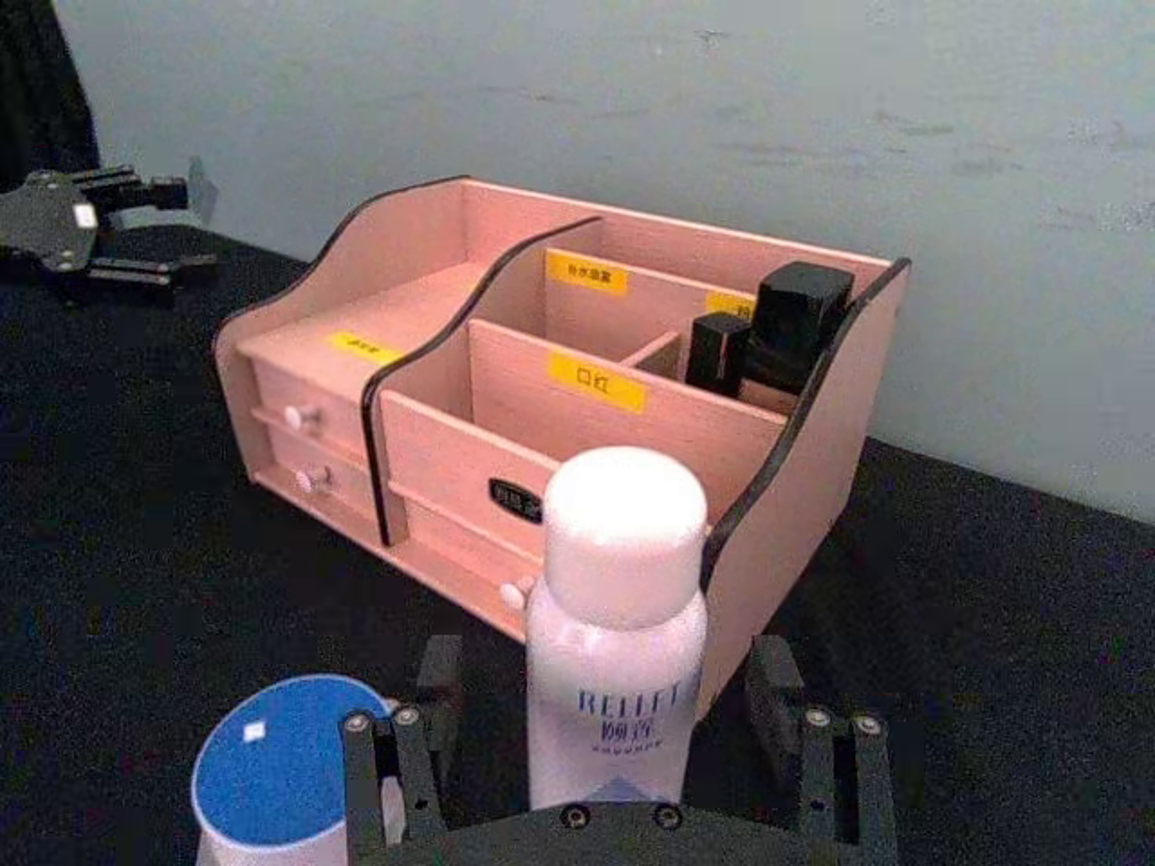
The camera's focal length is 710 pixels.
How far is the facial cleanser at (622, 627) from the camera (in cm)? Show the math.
Physical size ≈ 4.1 cm
Opposite edges: (526, 627), (706, 627)
Size in pixels = 706 − 526 = 180 px
Distance = focal length × physical size / size in pixels = 710 × 4.1 / 180 = 16.2 cm
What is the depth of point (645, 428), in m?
0.297
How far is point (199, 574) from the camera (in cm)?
33.4
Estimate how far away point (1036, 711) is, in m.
0.276
